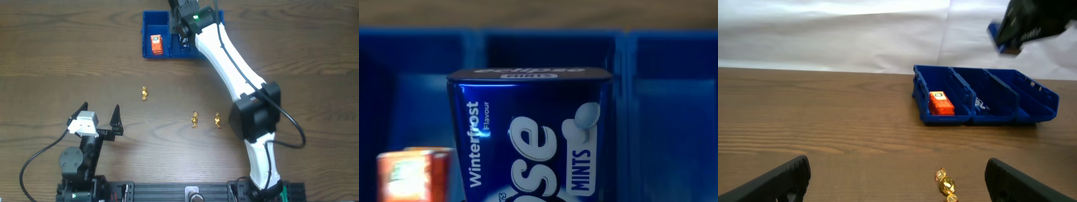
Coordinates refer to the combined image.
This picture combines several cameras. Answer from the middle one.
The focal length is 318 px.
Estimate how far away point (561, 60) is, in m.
0.24
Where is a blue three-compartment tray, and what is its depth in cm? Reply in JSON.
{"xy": [697, 55], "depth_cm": 23.0}
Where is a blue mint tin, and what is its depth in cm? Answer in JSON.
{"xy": [527, 161], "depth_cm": 7.4}
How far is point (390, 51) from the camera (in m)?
0.24
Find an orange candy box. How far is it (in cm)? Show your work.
Location: (410, 195)
Edge pixels: (378, 195), (448, 196)
Size in pixels = sqrt((448 - 378)**2 + (196 - 195)**2) = 70 px
Physical size ~ 5.0 cm
Distance from the camera = focal length * physical size / size in pixels = 318 * 5.0 / 70 = 22.7 cm
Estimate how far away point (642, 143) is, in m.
0.27
